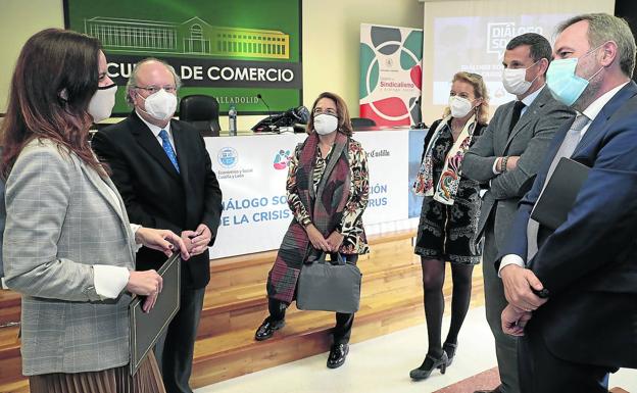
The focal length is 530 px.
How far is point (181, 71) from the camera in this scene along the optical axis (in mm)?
6113

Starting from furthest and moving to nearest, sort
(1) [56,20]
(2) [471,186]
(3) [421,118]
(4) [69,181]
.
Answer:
(3) [421,118] → (1) [56,20] → (2) [471,186] → (4) [69,181]

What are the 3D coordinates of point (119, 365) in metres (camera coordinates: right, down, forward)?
(-0.49, 0.42, 1.32)

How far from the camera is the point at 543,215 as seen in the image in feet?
4.58

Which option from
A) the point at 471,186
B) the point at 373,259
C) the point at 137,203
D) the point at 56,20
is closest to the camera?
the point at 137,203

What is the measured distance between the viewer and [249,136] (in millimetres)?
3609

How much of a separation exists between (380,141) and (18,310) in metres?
2.67

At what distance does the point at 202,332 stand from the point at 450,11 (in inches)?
232

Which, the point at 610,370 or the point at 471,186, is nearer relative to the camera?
the point at 610,370

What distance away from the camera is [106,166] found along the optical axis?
54.0 inches

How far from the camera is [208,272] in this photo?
2.29 metres

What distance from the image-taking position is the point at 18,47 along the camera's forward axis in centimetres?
540

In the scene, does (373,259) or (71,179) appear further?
(373,259)

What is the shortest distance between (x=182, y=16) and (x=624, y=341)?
5.83 m

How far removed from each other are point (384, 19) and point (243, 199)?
4.92m

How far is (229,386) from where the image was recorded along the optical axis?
2764mm

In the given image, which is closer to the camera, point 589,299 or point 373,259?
point 589,299

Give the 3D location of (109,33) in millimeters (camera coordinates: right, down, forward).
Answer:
(-2205, -1726, 5629)

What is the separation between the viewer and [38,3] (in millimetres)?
5355

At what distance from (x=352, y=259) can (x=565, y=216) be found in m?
1.62

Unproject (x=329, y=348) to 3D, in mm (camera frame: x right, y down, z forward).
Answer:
(64, 904, 3168)

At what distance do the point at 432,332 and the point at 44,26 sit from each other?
4944 millimetres

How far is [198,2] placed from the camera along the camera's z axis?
6.15 metres
